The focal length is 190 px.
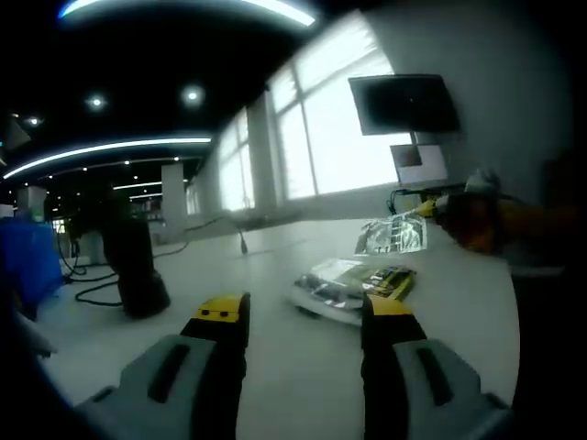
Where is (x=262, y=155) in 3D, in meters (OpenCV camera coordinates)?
(-0.515, -0.848, 2.658)

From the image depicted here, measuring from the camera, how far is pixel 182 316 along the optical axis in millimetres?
210

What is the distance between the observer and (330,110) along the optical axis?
170.8 centimetres

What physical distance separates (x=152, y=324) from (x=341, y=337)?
0.240m

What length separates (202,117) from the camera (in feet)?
10.076

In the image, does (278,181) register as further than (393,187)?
Yes

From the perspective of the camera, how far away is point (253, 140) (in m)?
2.835

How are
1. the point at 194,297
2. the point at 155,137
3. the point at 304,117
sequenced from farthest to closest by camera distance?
the point at 155,137 → the point at 304,117 → the point at 194,297

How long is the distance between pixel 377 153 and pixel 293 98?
4.367 ft

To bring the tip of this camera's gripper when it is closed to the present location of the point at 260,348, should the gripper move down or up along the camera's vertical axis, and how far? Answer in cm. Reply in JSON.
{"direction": "down", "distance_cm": 7.9}

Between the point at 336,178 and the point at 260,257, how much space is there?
54.65 inches

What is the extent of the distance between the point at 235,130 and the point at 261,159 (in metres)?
1.232

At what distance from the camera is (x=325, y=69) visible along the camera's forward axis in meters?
1.636

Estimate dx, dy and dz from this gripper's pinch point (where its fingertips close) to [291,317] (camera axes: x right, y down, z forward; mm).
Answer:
(-7, 74, 89)

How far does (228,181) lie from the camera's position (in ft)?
12.216

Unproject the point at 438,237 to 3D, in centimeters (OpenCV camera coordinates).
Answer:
(39.9, 6.6, 44.9)

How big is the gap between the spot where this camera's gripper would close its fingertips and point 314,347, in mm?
79

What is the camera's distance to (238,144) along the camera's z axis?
325.1cm

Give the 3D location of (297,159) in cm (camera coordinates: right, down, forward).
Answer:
(-1.5, -63.7, 216.3)

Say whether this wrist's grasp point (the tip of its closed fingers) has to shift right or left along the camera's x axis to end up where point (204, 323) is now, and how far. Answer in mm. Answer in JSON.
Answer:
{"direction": "left", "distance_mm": 42}

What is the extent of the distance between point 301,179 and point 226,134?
2.536 meters

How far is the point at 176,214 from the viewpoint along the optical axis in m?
4.416

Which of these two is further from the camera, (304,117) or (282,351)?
(304,117)

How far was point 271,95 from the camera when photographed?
240.3cm

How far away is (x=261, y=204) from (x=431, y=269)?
105.18 inches

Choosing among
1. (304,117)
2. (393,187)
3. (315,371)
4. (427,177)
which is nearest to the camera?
(315,371)

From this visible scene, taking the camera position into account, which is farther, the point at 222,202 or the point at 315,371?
the point at 222,202
